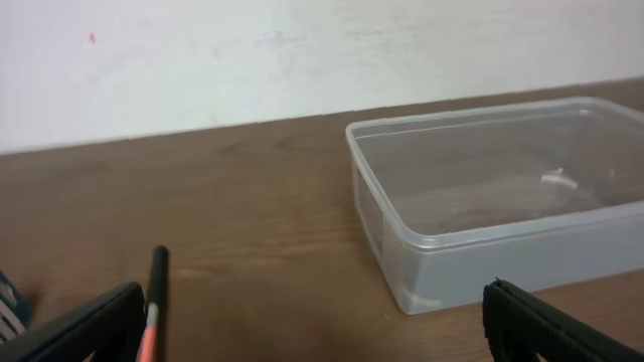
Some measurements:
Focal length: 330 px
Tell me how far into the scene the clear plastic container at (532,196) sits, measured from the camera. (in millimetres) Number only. 396
